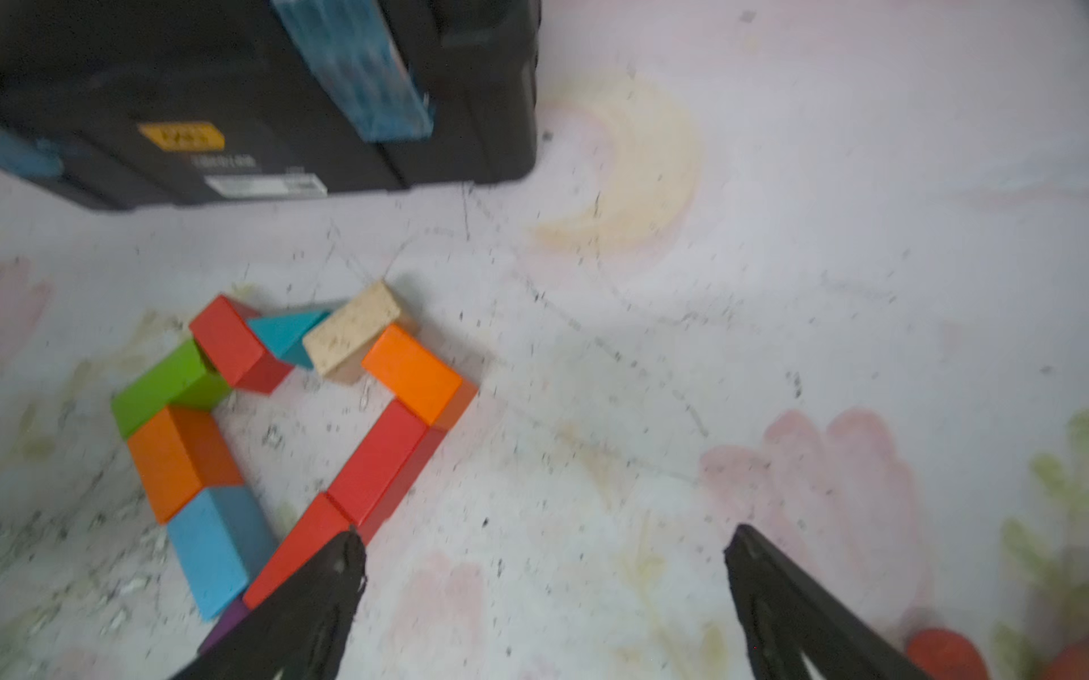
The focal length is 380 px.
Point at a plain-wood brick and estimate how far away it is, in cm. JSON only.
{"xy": [353, 332], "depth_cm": 23.3}
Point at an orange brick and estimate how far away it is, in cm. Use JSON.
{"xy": [412, 375], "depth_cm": 22.0}
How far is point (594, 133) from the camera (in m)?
0.292
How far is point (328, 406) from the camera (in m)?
0.253
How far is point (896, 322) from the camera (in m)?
0.220
